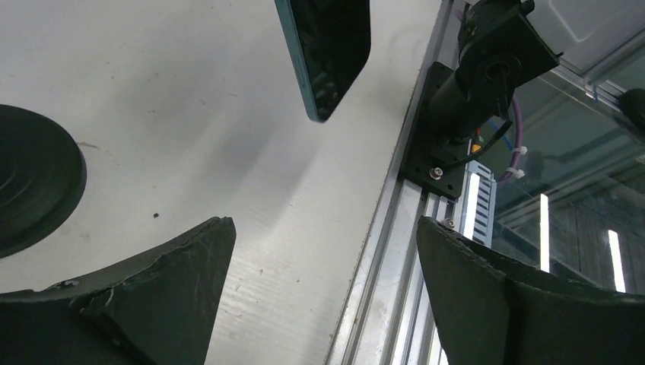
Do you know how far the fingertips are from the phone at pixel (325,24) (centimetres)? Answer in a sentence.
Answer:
The separation between the fingertips and the phone at pixel (325,24) measures 9.8cm.
